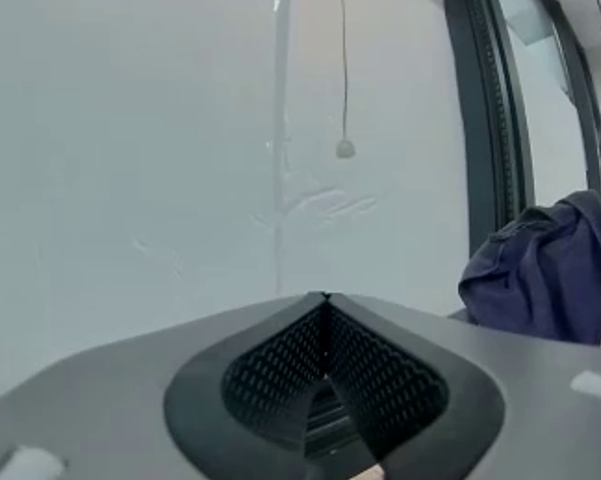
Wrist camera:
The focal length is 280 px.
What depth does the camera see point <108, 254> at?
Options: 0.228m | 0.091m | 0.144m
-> 0.228m
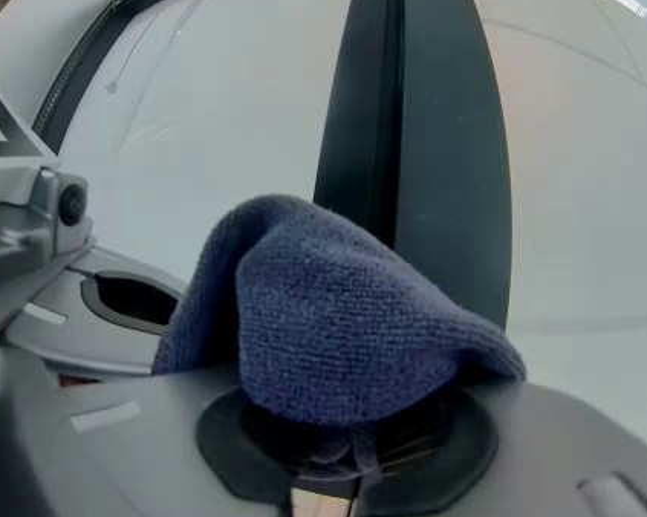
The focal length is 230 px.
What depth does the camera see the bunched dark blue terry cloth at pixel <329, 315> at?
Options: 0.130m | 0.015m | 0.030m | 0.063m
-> 0.063m
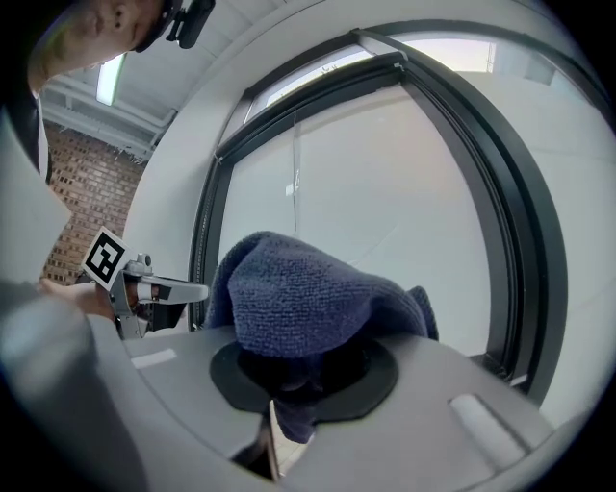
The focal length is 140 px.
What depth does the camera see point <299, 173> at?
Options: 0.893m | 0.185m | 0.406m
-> 0.406m
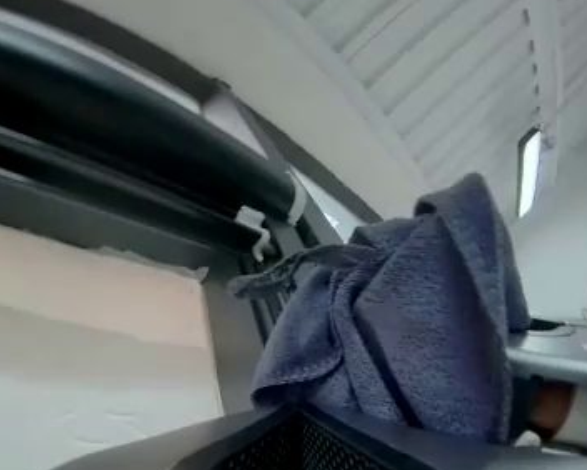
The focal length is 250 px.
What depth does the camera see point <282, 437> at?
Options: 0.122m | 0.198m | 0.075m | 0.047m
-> 0.075m
